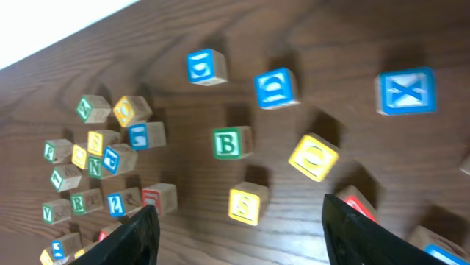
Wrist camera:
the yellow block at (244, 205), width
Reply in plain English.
About 1.2 inches, judging by the image.
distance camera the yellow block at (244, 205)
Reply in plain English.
The yellow block at (244, 205) sits about 9.0 inches away.
